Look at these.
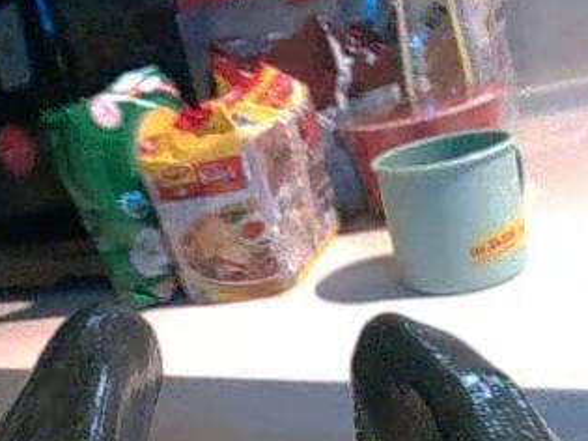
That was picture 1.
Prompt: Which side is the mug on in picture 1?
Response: right

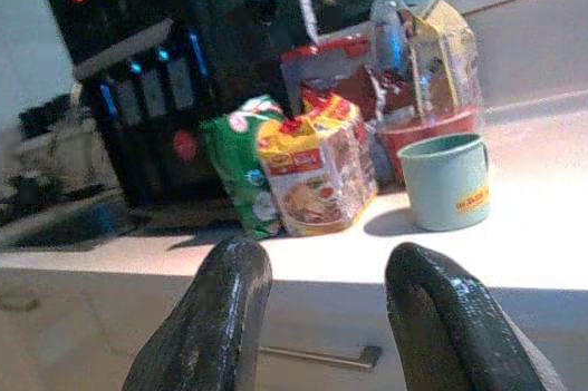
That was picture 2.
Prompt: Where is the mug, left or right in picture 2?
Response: right

